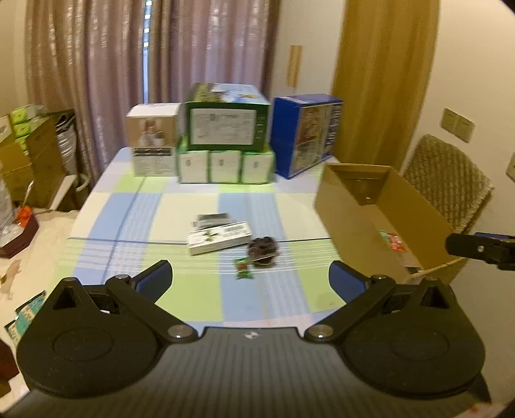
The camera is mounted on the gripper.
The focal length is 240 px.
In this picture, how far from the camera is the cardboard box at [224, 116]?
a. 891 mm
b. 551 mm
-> b.
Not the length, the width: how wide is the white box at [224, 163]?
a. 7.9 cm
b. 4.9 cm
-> a.
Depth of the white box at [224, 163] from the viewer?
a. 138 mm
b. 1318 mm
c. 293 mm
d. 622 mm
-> d.
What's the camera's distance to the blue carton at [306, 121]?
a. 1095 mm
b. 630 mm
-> b.
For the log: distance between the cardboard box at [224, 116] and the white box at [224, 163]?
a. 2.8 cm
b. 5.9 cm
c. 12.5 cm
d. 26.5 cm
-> c.
